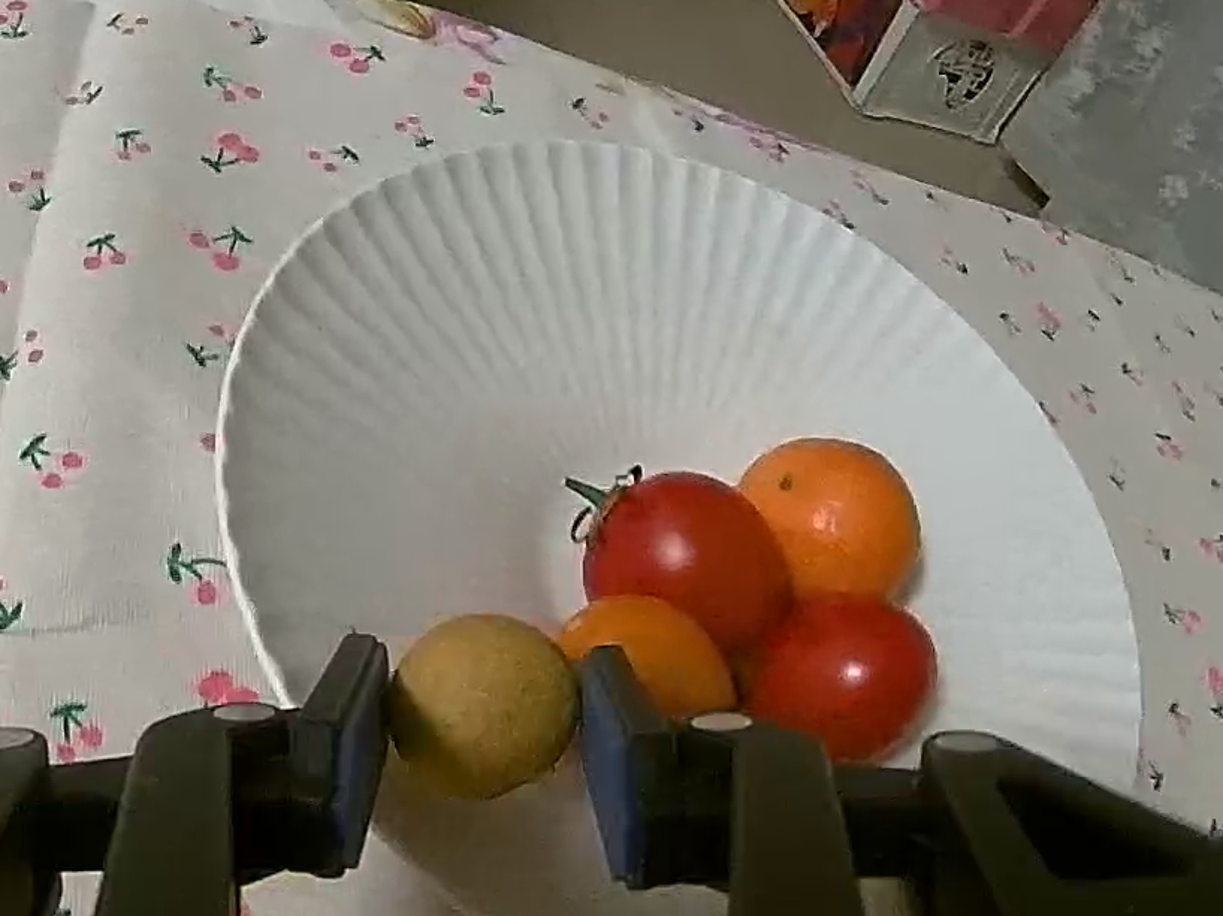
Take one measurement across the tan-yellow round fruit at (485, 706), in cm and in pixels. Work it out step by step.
Actual span ≈ 2.5 cm
Edges: (480, 800), (491, 613)
Apparent span = √((491 − 480)² + (800 − 613)²) = 187 px
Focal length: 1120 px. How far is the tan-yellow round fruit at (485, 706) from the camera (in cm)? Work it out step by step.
Distance = focal length × actual span / apparent span = 1120 × 2.5 / 187 = 15.0 cm
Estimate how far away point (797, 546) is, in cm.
22.3
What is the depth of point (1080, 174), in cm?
103.8
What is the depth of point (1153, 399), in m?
0.380
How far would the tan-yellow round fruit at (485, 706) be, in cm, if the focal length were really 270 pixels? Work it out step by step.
Distance = focal length × actual span / apparent span = 270 × 2.5 / 187 = 3.6 cm
